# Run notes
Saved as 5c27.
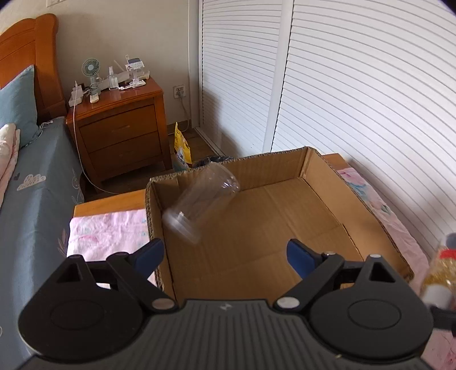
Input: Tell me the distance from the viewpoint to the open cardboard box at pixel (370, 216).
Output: 21.6 cm
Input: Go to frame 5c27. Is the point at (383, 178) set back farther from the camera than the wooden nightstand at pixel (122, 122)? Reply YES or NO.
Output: NO
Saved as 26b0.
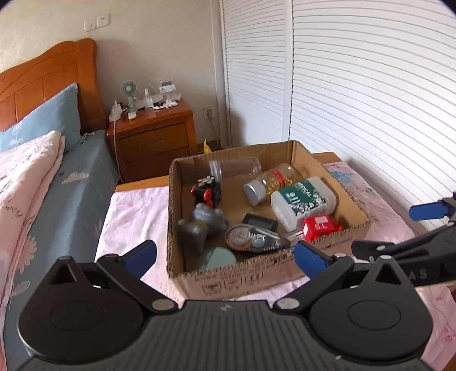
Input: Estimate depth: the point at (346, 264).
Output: 8.1 cm
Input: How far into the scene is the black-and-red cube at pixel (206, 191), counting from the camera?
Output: 31.9 cm
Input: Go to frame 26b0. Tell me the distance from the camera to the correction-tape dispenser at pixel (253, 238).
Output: 27.5 cm
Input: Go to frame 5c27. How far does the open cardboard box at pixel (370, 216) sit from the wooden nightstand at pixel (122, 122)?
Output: 97.6 cm
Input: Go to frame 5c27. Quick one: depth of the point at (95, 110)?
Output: 74.3 cm
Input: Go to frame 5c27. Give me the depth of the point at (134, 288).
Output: 6.6 cm
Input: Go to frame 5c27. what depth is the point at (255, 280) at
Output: 22.6 cm
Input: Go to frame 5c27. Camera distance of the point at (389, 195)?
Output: 42.0 cm
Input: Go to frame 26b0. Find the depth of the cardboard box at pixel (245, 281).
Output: 22.2 cm
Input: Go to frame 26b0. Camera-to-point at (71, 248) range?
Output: 42.8 cm
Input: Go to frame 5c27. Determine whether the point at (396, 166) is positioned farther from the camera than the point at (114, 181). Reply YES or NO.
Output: NO
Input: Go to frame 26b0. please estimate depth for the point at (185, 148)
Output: 117.7 cm
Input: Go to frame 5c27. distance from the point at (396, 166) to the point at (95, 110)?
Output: 107.0 cm
